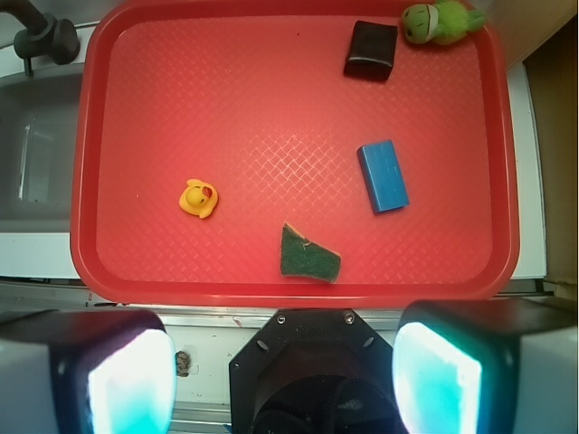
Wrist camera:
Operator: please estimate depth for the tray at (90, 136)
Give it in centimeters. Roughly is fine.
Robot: 28 cm.
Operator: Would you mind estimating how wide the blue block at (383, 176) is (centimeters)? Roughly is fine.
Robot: Best guess: 3 cm.
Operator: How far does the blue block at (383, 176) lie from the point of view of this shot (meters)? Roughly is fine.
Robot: Maybe 0.26 m.
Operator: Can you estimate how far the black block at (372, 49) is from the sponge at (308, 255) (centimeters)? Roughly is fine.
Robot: It comes to 19 cm.
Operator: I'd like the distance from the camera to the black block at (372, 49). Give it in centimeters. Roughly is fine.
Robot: The camera is 26 cm from the black block at (372, 49).
